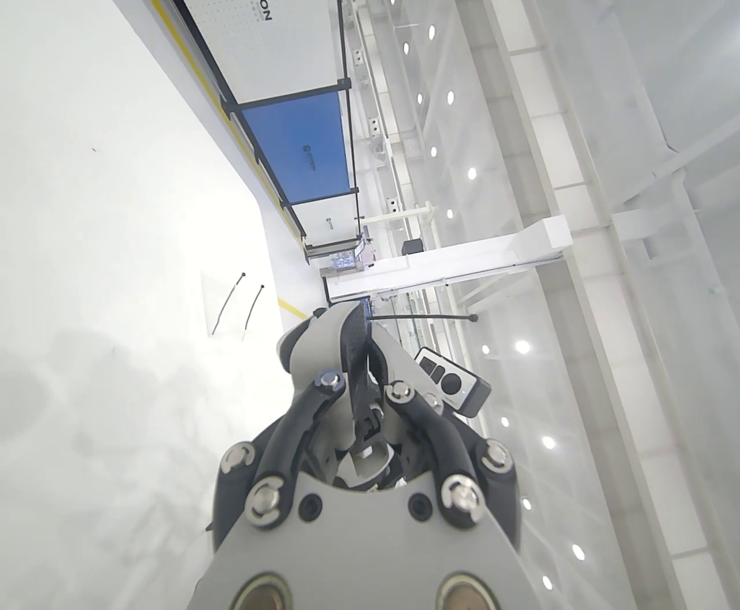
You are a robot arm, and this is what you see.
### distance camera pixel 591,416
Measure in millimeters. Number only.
3047

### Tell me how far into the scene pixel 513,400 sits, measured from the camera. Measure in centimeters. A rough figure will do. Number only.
406

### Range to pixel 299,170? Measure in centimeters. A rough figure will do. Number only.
209

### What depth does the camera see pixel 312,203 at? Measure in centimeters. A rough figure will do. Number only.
247

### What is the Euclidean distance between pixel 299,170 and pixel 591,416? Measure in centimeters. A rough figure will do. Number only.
411

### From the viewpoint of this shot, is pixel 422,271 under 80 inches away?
no

